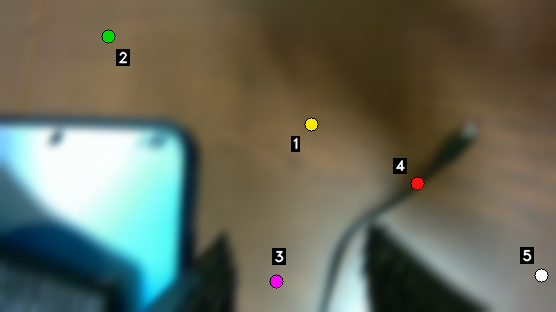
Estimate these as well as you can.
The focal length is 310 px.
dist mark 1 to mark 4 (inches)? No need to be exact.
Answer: 4in
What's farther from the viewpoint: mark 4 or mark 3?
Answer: mark 3
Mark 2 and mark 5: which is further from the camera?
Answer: mark 2
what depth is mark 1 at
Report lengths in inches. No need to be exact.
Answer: 11in
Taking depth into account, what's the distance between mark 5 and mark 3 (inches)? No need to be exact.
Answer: 8in
